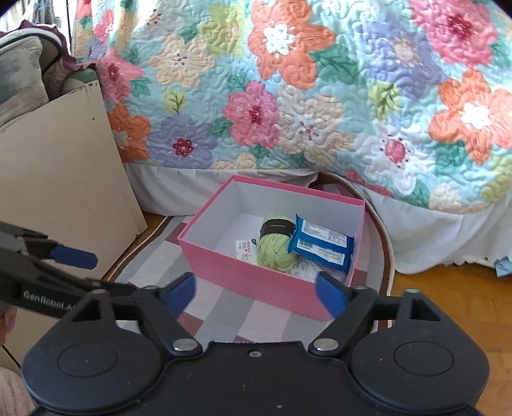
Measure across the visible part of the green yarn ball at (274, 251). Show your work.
True size ≈ 7.4 cm
Edge pixels: (256, 246), (296, 257)
Apparent size = √((296 − 256)² + (257 − 246)²) = 41 px
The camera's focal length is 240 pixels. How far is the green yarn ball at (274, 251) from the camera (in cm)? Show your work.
Depth = focal length × true size / apparent size = 240 × 7.4 / 41 = 43.3 cm
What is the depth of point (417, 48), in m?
0.225
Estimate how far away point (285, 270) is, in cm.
41.0
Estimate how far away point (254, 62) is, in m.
0.392
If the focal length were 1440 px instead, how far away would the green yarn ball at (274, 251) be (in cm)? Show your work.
Depth = focal length × true size / apparent size = 1440 × 7.4 / 41 = 259.9 cm
